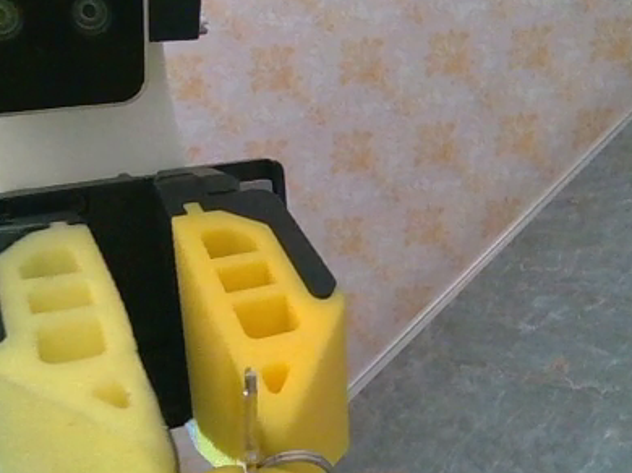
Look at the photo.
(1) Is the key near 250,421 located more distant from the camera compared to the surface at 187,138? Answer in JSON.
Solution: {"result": false}
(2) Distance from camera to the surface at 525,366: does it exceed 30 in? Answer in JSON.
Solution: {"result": false}
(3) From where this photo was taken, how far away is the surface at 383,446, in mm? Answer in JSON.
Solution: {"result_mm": 575}
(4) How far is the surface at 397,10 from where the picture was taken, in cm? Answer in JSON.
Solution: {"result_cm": 67.5}
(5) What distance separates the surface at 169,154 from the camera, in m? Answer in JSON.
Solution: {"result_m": 0.168}
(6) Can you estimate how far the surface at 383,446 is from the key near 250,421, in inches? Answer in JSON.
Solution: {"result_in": 20.2}
